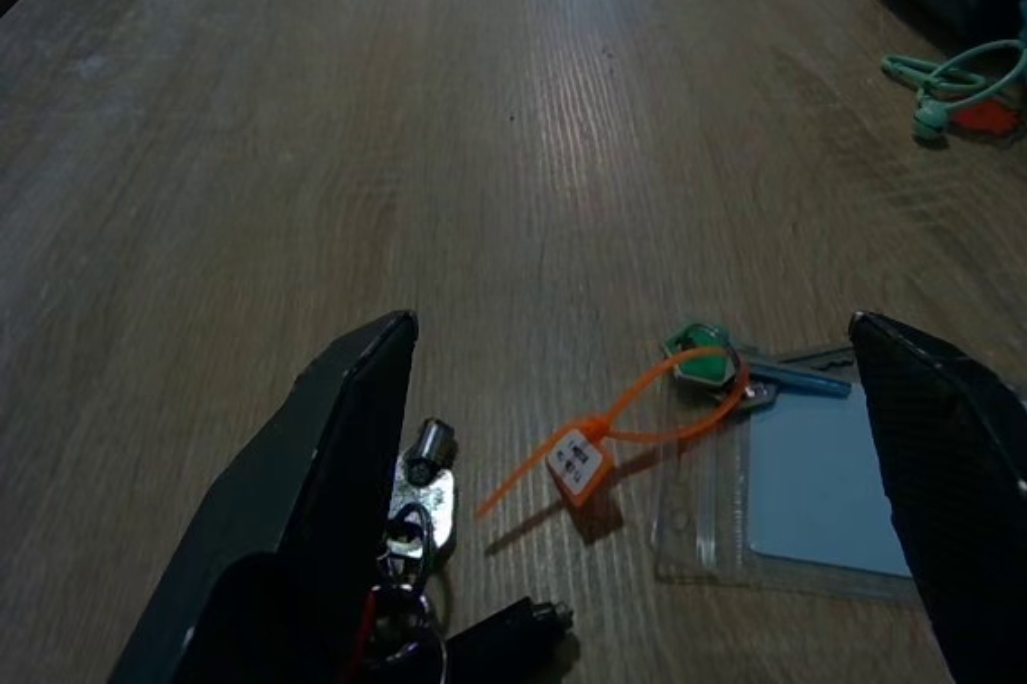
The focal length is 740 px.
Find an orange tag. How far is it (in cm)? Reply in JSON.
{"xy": [580, 462], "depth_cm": 19.0}
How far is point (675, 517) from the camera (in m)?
0.187
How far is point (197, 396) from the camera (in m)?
0.227
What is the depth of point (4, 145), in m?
0.343
